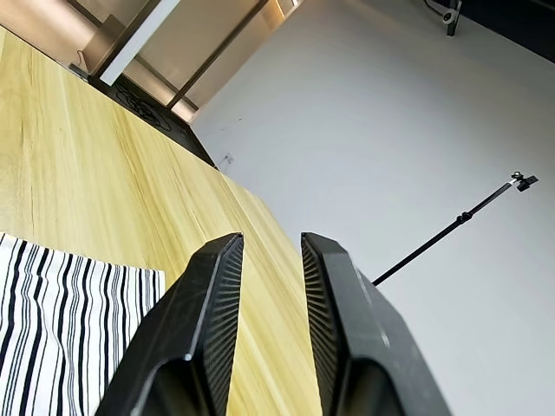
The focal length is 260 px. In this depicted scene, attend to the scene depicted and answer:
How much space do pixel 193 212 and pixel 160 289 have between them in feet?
0.749

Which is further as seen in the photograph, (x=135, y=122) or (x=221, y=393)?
(x=135, y=122)

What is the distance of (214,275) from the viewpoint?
0.070m

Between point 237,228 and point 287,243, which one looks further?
point 287,243

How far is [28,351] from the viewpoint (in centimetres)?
17.3

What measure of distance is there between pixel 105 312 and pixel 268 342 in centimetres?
24.3

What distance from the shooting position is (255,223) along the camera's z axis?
77.3cm

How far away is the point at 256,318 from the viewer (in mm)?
426

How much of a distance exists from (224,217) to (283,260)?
0.716 ft

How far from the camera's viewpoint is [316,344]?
0.249ft

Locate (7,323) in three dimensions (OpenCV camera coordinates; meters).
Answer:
(-0.183, 0.068, 0.174)

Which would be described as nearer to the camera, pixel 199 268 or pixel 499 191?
pixel 199 268

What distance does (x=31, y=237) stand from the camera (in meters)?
0.230

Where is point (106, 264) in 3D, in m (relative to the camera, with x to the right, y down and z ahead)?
(-0.177, 0.043, 0.274)

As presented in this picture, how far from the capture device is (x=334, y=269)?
0.231 ft

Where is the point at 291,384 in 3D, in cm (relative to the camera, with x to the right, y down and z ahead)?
(2.1, 23.1, 37.8)

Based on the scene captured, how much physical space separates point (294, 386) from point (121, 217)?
335mm

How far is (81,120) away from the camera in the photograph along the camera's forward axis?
1.416 ft

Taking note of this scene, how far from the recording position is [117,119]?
543 millimetres

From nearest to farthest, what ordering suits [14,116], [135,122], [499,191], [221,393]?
[221,393], [14,116], [135,122], [499,191]

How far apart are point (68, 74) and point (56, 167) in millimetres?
325

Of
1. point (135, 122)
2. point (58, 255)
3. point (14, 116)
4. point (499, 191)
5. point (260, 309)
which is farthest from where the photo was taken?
point (499, 191)

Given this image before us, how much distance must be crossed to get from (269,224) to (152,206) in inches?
19.56
